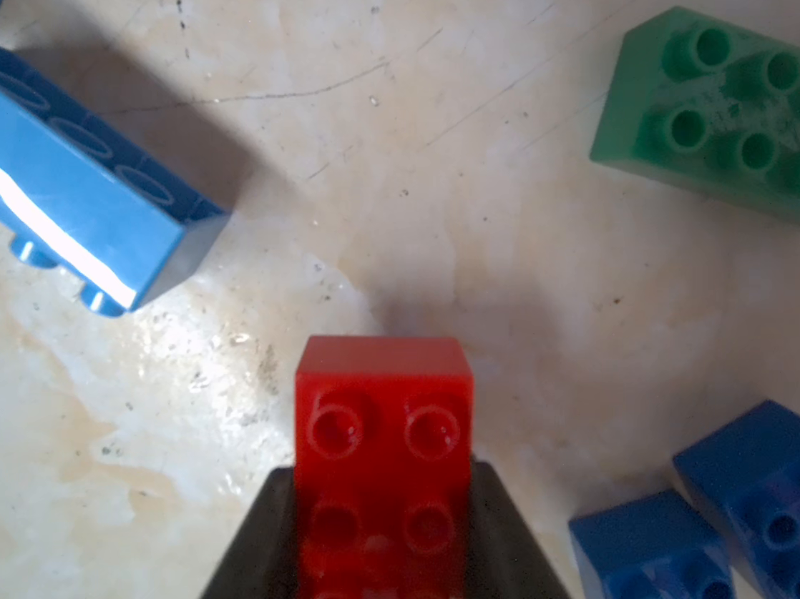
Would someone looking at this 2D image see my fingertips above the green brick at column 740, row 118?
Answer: no
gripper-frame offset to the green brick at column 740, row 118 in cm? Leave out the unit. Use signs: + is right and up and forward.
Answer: [8.0, 6.2, 4.4]
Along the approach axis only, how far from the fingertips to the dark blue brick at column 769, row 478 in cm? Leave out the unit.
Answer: 1.7
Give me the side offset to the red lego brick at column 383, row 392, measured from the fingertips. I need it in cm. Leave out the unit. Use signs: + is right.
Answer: 0.1
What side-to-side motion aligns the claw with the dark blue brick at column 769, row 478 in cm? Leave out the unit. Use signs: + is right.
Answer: 9.4
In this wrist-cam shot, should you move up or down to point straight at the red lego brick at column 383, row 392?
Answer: up
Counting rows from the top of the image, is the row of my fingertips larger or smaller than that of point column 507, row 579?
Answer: smaller
